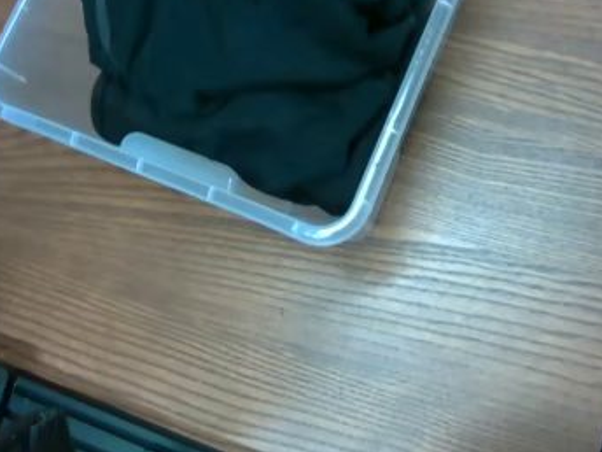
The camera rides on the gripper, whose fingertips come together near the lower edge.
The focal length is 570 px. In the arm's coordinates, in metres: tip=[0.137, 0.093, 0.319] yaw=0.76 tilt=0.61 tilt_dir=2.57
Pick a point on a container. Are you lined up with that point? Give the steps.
Container: at (37, 72)
Going straight down, the gripper lands at: (411, 353)
Gap right in the image: about -0.253 m
Gap up in the image: about 0.195 m
Image right, in the arm's axes = (cos(yaw), sin(yaw)) = (cos(0.76), sin(0.76)) = (0.725, 0.689)
Image up, in the arm's axes = (-sin(yaw), cos(yaw)) = (-0.689, 0.725)
Move = gap right * image right + gap up * image up = -0.253 * (0.725, 0.689) + 0.195 * (-0.689, 0.725) = (-0.318, -0.033) m
New position = tip + move = (0.137, 0.093) + (-0.318, -0.033) = (-0.181, 0.060) m
Length of the move = sqrt((-0.318)^2 + (-0.033)^2) = 0.320 m
Lined up (within 0.02 m)? 0.320 >= 0.02, so no
